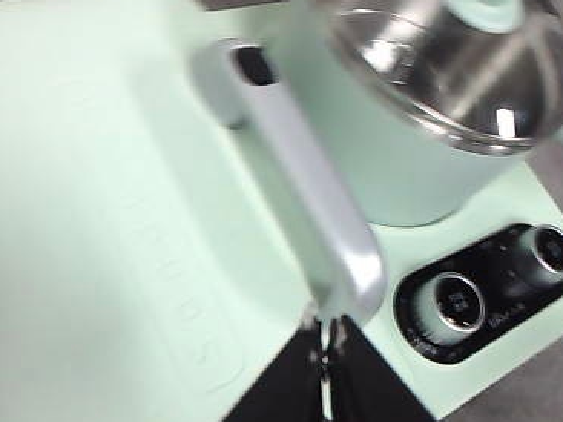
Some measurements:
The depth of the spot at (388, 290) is thirty-six centimetres.
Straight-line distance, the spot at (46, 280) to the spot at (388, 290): seventeen centimetres.
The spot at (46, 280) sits twenty-seven centimetres from the camera.
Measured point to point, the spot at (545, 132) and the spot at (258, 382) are twenty-seven centimetres apart.
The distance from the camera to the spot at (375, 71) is thirty centimetres.
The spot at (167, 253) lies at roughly twenty-nine centimetres from the camera.
